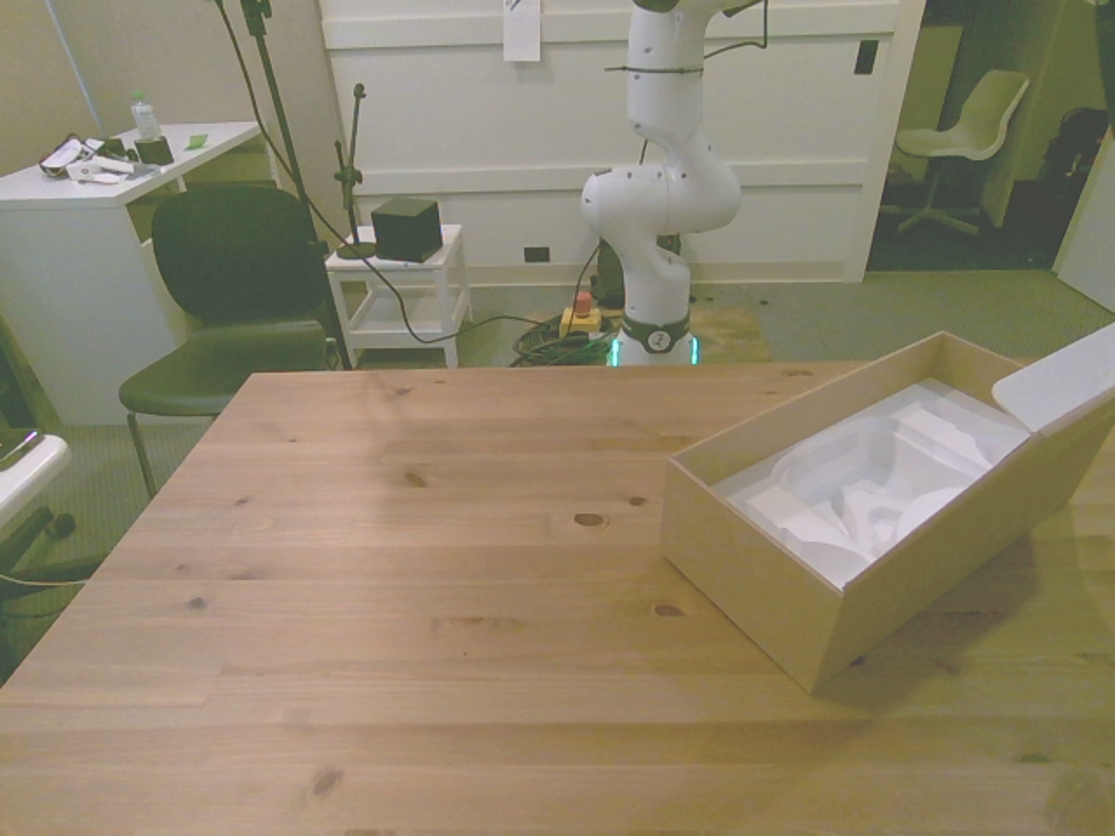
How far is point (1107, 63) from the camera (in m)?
0.437
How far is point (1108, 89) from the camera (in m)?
0.438
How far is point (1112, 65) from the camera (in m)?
0.434
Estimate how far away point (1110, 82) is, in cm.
43.6
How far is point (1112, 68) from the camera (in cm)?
43.5
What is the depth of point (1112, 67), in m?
0.435
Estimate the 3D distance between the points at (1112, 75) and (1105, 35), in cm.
2.6
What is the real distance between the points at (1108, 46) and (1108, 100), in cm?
3.3
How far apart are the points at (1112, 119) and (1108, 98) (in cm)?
1.4
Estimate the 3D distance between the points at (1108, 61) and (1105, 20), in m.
0.026
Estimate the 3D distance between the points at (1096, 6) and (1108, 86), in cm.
5.1
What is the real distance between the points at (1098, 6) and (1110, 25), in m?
0.015
